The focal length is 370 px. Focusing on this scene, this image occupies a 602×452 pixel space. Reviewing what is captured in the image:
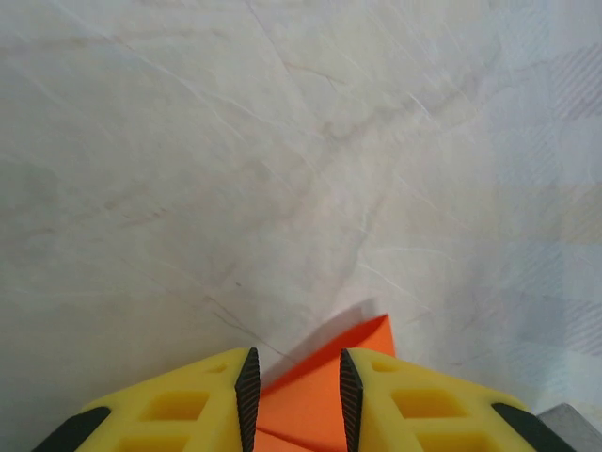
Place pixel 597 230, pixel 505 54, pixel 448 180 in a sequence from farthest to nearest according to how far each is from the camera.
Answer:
pixel 597 230, pixel 505 54, pixel 448 180

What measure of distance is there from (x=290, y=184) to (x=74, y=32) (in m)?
0.06

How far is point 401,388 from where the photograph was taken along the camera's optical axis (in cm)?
7.0

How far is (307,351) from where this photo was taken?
11.2 cm

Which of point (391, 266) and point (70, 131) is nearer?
point (70, 131)

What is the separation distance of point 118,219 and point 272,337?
52 mm

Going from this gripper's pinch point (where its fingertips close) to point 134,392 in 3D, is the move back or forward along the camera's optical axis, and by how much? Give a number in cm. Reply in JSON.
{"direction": "back", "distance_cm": 2.5}

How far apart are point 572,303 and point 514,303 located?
0.14 m

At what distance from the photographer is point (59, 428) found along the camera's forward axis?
0.06 meters

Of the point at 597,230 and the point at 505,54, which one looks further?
the point at 597,230

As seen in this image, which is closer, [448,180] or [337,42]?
[337,42]

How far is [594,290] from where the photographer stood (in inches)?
14.47

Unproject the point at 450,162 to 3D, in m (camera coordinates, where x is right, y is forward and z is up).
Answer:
(0.070, 0.168, 0.030)

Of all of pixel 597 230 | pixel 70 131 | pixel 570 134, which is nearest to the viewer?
pixel 70 131

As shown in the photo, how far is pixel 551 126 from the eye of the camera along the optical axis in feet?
0.87

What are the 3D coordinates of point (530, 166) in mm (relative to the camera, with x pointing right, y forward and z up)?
(152, 238, 40)

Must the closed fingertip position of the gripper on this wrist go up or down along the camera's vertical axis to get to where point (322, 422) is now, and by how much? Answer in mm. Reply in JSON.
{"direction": "down", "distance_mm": 27}

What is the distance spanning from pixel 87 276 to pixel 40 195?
0.057 ft

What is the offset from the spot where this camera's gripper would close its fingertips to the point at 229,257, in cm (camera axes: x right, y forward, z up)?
(-1.8, 0.1, 2.8)

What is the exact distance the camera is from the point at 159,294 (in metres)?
0.08

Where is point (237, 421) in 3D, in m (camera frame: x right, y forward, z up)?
(-0.012, 0.073, -0.039)

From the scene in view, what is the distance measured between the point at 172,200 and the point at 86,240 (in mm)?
20

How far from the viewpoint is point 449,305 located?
0.558 ft

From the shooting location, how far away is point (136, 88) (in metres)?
0.08

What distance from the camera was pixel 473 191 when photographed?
0.18 metres

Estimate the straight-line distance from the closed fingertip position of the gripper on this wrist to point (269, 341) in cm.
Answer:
1.3

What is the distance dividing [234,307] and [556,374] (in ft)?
1.01
